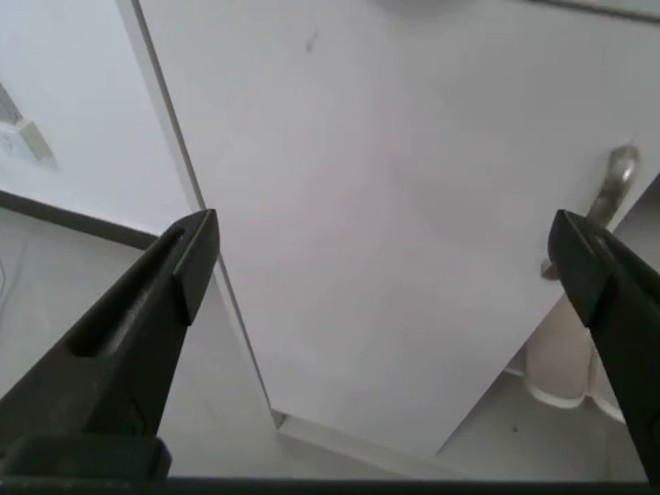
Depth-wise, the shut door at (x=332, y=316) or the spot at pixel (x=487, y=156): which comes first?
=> The spot at pixel (x=487, y=156)
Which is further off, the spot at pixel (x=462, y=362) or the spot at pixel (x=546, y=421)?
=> The spot at pixel (x=546, y=421)
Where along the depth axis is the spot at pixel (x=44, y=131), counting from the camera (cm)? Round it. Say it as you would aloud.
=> Eighty-five centimetres
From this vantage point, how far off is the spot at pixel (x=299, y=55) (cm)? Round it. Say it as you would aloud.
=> Twenty-two centimetres
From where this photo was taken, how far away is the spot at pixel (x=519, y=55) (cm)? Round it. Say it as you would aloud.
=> Nineteen centimetres
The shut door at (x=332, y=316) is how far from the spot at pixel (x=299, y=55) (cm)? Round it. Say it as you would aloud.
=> Twenty-five centimetres
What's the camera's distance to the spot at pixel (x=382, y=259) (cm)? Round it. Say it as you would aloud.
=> Thirty-two centimetres
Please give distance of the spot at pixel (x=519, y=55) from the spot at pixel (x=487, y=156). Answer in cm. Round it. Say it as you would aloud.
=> Five centimetres
